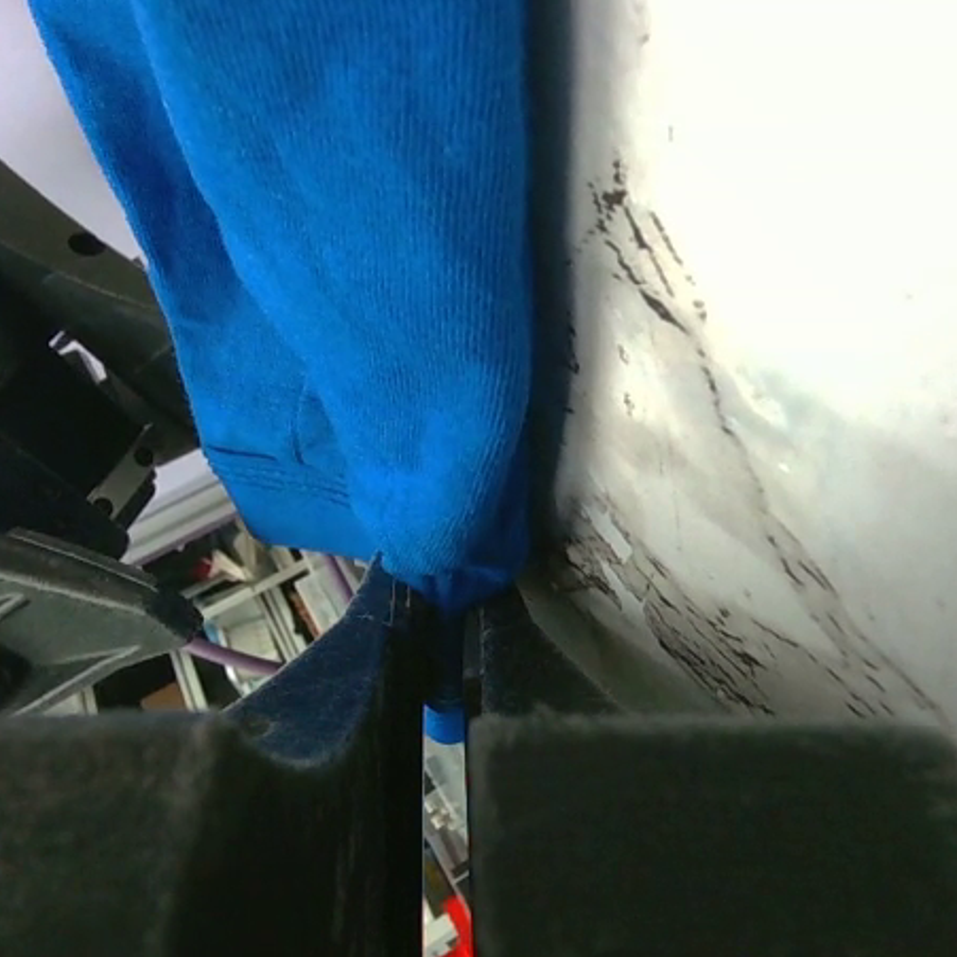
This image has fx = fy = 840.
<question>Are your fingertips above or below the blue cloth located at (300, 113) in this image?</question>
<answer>below</answer>
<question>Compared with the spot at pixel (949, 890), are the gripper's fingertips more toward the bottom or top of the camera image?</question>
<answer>top</answer>
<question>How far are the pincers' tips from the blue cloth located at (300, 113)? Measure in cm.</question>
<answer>around 9.4 cm</answer>
